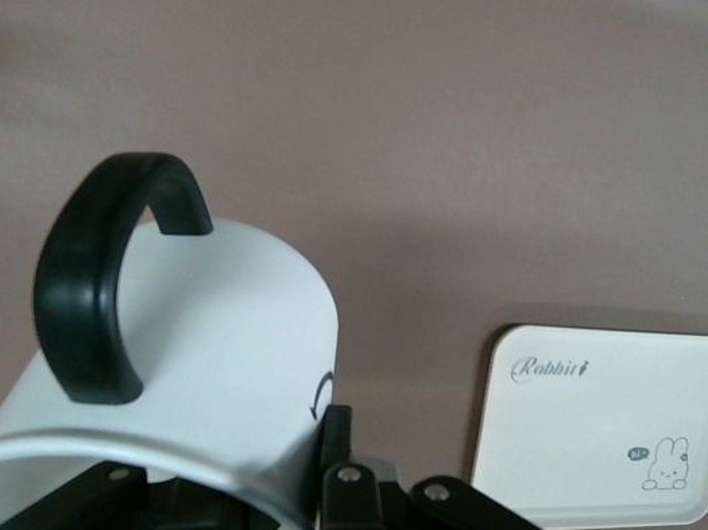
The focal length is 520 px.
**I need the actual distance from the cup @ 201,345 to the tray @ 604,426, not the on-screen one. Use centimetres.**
Straight line: 56.0 cm.

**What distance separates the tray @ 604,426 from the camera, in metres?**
The depth is 0.564 m.

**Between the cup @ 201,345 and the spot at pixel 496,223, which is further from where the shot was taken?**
I'd go with the spot at pixel 496,223.

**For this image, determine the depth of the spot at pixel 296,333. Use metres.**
That's 0.140 m.

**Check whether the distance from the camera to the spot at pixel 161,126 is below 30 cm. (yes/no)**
No.

